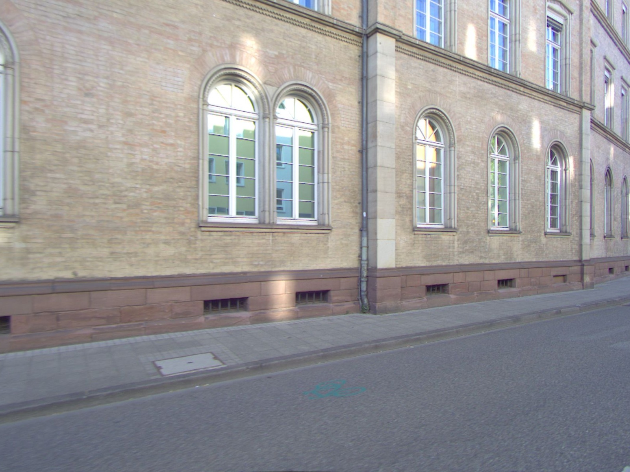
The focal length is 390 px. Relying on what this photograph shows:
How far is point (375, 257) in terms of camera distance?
8420 millimetres

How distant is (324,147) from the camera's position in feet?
26.6

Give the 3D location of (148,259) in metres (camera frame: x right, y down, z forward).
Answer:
(-2.70, 0.37, 6.15)

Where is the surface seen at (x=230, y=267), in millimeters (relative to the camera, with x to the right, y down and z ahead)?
(-1524, 548, 6931)

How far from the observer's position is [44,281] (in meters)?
5.33

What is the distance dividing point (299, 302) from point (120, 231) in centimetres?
350

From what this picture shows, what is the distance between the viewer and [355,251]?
28.3 ft

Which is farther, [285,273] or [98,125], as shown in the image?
[285,273]

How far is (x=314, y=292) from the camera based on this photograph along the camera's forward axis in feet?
26.9

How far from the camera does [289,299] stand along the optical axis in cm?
759

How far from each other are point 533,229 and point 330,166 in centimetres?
748

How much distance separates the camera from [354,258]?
28.1 feet

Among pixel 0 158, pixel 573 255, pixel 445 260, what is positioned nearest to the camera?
pixel 0 158

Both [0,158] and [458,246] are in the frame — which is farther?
[458,246]

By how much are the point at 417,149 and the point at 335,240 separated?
3.67m

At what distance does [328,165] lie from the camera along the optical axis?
27.0ft

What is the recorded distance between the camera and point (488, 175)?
11.9 meters

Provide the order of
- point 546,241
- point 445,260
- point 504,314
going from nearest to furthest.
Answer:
1. point 504,314
2. point 445,260
3. point 546,241

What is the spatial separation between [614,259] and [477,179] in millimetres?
12126

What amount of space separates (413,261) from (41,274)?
23.9 feet

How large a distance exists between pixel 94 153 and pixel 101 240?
1.27 m

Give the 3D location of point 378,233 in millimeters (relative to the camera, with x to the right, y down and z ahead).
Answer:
(1362, -63, 8478)

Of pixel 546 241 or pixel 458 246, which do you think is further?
pixel 546 241
